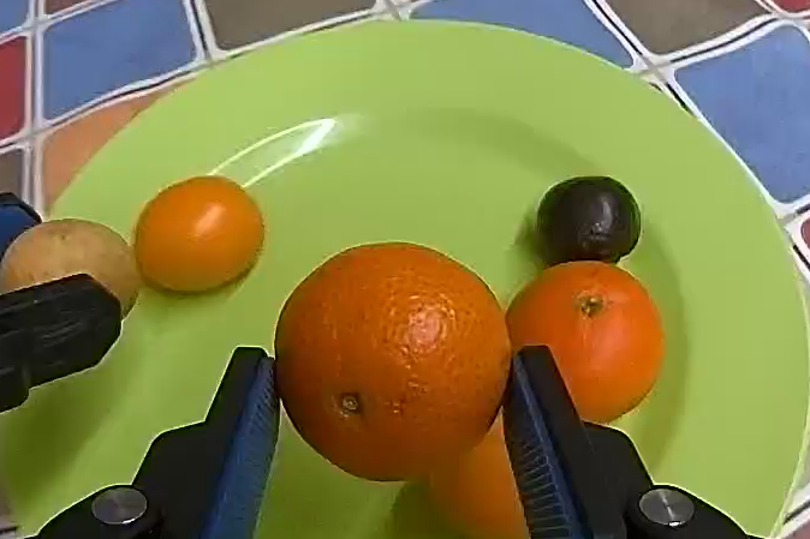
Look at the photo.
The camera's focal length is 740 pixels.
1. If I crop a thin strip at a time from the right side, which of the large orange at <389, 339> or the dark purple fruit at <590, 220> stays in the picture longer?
the large orange
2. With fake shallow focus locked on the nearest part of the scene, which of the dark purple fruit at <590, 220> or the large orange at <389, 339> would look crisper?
the large orange
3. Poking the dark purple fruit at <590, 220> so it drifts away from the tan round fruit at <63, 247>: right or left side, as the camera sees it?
left
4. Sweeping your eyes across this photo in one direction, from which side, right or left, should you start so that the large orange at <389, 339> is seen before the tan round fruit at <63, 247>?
right
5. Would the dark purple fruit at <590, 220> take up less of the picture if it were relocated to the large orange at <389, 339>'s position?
no
